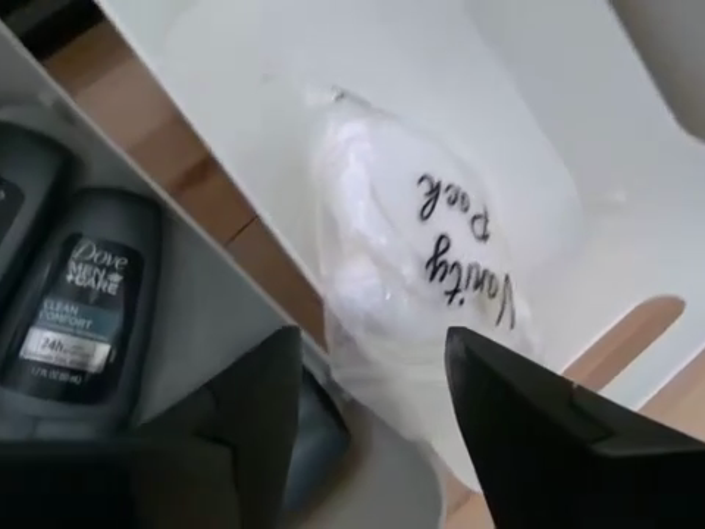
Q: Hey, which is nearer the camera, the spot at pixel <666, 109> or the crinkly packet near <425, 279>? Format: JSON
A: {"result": "crinkly packet near <425, 279>"}
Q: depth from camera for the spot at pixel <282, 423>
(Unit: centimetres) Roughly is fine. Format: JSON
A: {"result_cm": 9}
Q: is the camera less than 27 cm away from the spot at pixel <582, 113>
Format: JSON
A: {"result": true}
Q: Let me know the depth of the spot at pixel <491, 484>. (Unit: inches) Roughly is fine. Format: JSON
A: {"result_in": 3}
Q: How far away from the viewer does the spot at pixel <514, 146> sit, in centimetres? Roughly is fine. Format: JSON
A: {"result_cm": 21}
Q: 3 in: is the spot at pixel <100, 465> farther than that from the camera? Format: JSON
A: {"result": false}
